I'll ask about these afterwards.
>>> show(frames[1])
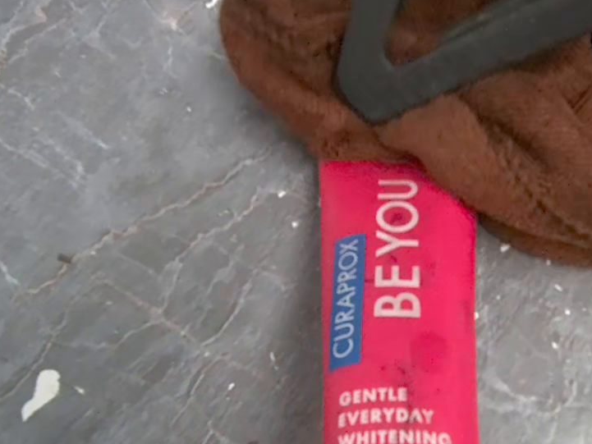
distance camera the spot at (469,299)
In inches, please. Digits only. 4.5
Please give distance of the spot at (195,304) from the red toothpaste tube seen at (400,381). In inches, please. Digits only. 2.5
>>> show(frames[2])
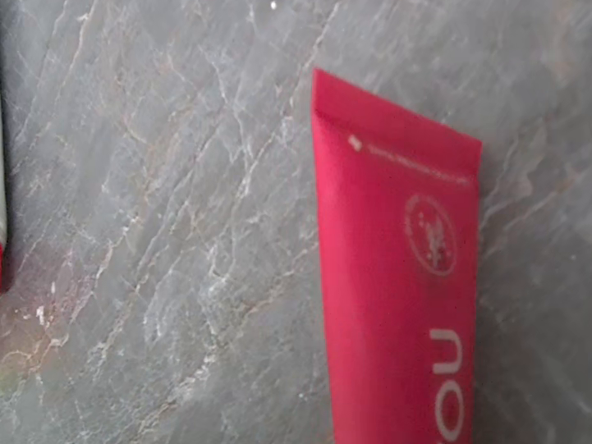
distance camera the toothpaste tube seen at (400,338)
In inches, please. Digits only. 3.5
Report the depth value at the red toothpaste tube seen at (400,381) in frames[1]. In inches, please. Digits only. 3.8
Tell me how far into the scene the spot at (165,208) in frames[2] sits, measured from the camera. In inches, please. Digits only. 7.6
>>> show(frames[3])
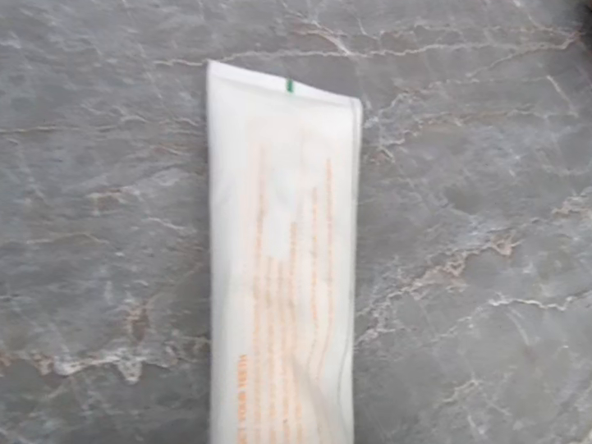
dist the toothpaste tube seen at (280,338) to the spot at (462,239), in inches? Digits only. 3.4
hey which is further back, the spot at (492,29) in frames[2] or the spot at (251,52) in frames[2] spot at (251,52) in frames[2]
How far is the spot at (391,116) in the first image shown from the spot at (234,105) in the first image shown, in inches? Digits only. 1.9
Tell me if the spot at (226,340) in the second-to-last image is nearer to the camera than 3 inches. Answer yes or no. no
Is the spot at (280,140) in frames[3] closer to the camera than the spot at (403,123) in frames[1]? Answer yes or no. no
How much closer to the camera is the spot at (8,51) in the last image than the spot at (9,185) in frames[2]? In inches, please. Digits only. 3.2
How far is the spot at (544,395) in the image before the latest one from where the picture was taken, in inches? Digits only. 3.9
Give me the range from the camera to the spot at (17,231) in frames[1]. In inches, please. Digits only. 6.1
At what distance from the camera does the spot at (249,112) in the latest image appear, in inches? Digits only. 6.8
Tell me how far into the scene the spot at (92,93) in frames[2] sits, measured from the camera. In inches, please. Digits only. 9.3
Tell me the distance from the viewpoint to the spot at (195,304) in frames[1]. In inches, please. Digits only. 5.6
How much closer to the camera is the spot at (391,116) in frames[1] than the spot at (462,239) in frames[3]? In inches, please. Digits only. 1.9
